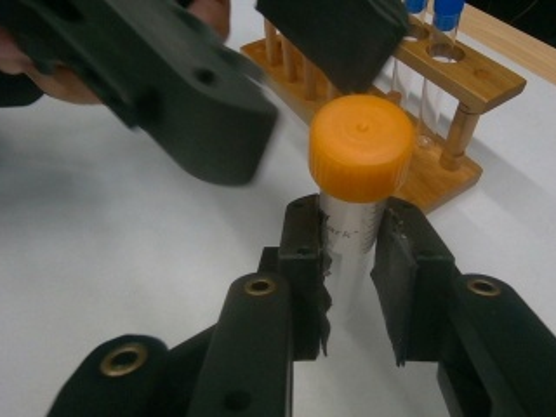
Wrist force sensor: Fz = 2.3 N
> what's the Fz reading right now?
2.3 N
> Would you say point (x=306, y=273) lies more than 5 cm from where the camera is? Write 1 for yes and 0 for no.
1
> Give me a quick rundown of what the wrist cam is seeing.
A clear tube with an orange screw cap sits upright between two dark gripper jaws over a white surface. Another dark gripper reaches in from the upper left, with part of a hand visible behind it. A wooden rack with blue-capped clear tubes stands in the background.
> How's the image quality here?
Slightly soft and grainy, but usable.
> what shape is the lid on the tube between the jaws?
It's a short, round cylinder with a mostly flat top.
